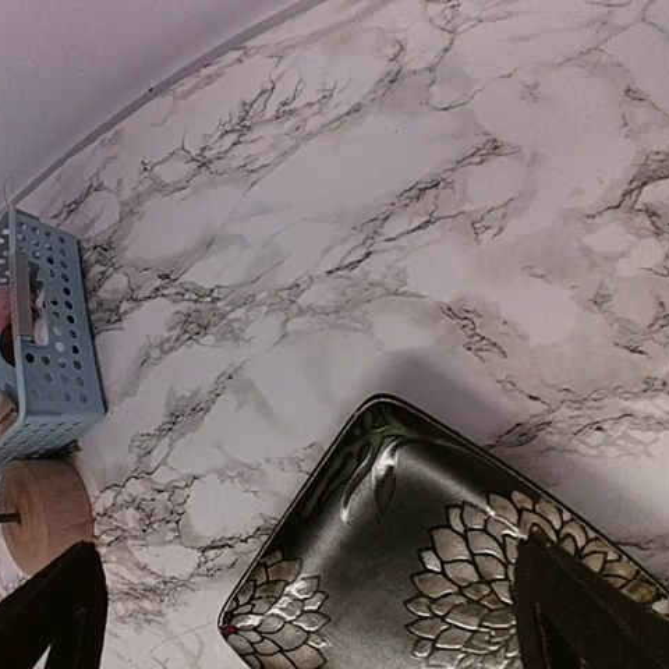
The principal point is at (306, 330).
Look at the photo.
State the position of the stump relative to the fingertips of the gripper as x, y, z values in mm, with the camera axes being x right, y down, z forward. (-224, 80, 255)
